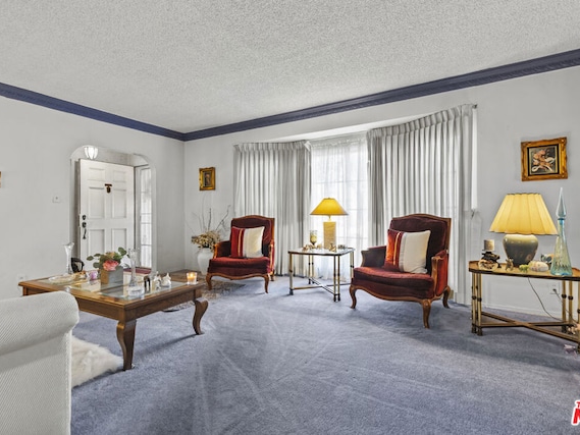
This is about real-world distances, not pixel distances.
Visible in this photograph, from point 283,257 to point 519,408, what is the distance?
12.6ft

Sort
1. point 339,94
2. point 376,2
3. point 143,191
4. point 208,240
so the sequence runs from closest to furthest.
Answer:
point 376,2 < point 339,94 < point 208,240 < point 143,191

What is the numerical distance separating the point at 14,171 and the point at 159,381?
3535 mm

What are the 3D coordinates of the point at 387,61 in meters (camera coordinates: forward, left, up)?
(3.25, -1.02, 1.62)

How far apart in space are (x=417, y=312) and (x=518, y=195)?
4.99 feet

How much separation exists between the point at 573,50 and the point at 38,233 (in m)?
6.37

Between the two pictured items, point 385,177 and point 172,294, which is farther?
point 385,177

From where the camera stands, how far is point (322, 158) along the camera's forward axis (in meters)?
5.13

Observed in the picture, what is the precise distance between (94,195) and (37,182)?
1.39 metres

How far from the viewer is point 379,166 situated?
4.47 m

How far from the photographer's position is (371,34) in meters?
2.75

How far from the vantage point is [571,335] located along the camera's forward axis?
2547 mm

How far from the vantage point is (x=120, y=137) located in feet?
16.7

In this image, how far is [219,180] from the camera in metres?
5.82

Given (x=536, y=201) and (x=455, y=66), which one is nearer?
(x=536, y=201)

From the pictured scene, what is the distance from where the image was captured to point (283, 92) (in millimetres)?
4092

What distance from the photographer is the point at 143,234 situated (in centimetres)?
639

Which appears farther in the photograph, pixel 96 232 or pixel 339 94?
pixel 96 232

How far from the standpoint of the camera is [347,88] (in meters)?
3.97

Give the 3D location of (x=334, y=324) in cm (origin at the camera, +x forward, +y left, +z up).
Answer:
(304, -43, -103)

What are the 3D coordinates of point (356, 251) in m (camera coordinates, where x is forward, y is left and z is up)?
(4.82, -1.02, -0.52)

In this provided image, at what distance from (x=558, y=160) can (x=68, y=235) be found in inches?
234

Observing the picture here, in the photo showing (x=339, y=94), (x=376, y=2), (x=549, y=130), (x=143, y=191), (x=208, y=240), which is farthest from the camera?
(x=143, y=191)
